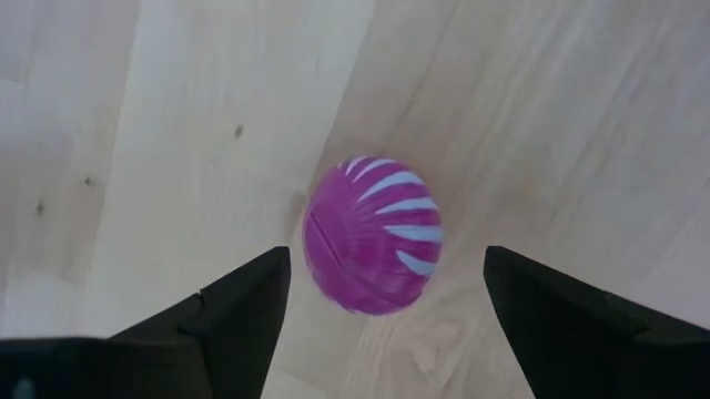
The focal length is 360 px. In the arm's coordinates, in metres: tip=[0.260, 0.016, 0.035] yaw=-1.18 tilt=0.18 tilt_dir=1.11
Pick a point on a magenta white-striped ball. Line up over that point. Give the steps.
Magenta white-striped ball: pixel (374, 235)
Going straight down, the gripper lands at: (391, 263)
Error right in the image ≈ -0.005 m
Error up in the image ≈ 0.009 m
Image right, in the arm's axes = (cos(yaw), sin(yaw)) = (cos(-1.18), sin(-1.18)) = (0.381, -0.925)
Image up, in the arm's axes = (-sin(yaw), cos(yaw)) = (0.925, 0.381)
Move = error right × image right + error up × image up = -0.005 × (0.381, -0.925) + 0.009 × (0.925, 0.381) = (0.006, 0.008) m
Target = tip + move = (0.260, 0.016) + (0.006, 0.008) = (0.266, 0.024) m
Length of the move = √(0.006² + 0.008²) = 0.010 m
Already lined up (within 0.02 m)? 0.010 < 0.02, so yes
